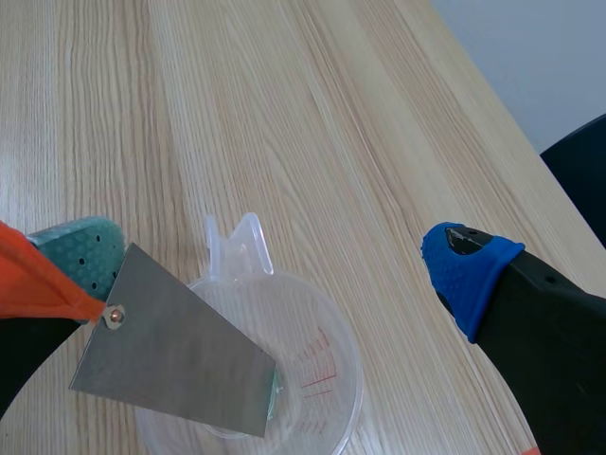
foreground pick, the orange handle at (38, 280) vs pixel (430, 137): The orange handle at (38, 280).
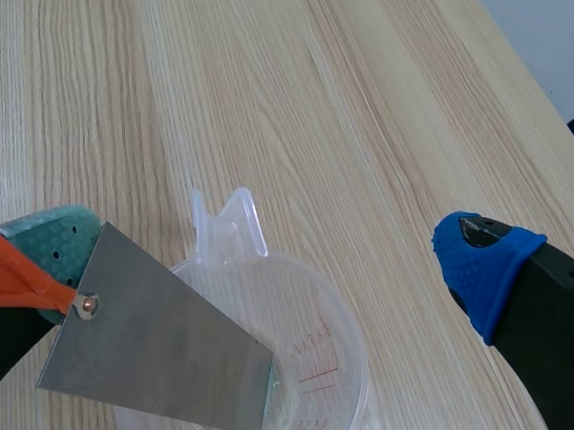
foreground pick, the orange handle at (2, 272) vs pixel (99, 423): The orange handle at (2, 272).
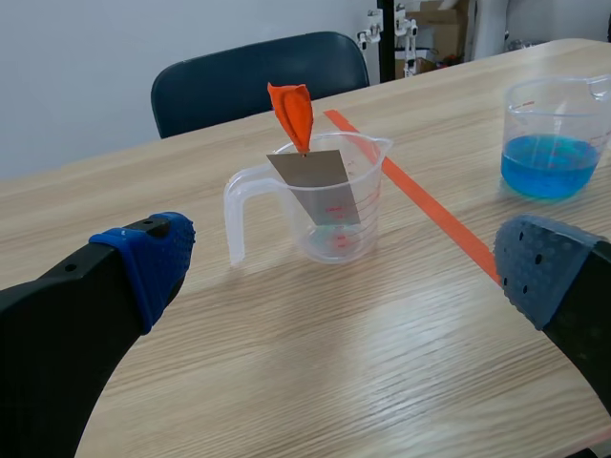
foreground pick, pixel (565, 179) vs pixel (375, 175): Pixel (375, 175).
